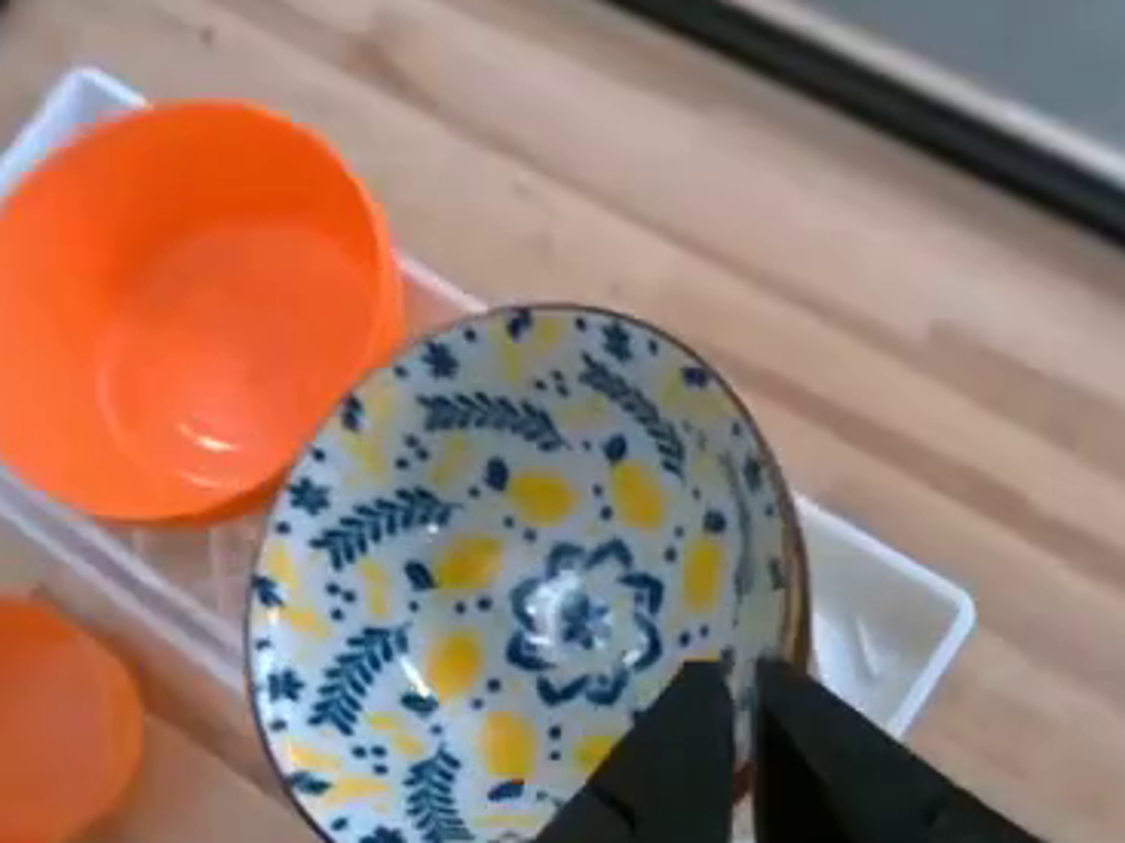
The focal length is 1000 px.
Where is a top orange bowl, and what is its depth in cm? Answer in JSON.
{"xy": [182, 298], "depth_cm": 29.9}
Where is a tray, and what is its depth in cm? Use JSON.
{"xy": [890, 608], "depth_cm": 28.1}
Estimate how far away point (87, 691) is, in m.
0.444
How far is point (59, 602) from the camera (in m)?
0.462
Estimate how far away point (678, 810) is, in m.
0.070
